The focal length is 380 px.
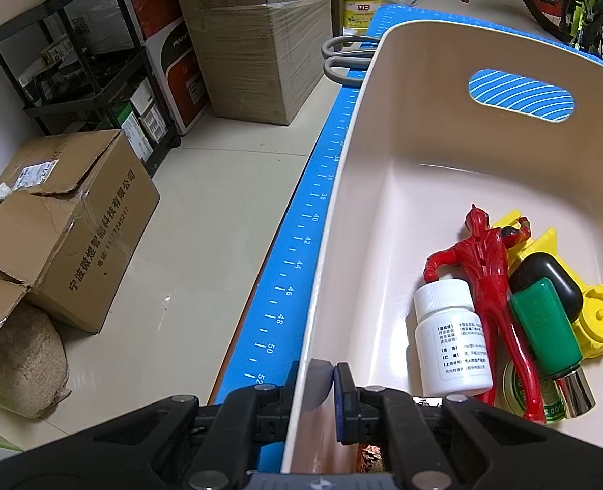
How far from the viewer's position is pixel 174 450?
6.9cm

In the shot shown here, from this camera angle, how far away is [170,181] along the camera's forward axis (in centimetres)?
95.1

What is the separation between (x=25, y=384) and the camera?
57.1cm

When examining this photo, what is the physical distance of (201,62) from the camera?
91.1 cm

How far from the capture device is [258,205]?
87.6cm

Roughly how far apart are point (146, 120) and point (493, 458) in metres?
1.010

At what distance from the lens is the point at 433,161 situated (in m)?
0.278

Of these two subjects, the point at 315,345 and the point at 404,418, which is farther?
the point at 315,345

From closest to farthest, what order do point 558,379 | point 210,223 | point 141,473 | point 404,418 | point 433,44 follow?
point 141,473 → point 404,418 → point 558,379 → point 433,44 → point 210,223

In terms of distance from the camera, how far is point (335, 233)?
0.127 m

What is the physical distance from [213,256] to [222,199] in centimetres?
16.0

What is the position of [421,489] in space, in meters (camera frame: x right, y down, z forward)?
(0.020, 0.040, 0.051)

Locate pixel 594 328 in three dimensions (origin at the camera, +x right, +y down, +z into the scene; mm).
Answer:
(174, 46, 172)

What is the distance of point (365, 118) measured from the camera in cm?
16.6

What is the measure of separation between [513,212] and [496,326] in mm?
87

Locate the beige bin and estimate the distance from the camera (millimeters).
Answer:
(474,162), 270 millimeters

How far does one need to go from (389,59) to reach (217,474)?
21.3 cm

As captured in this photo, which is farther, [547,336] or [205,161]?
[205,161]
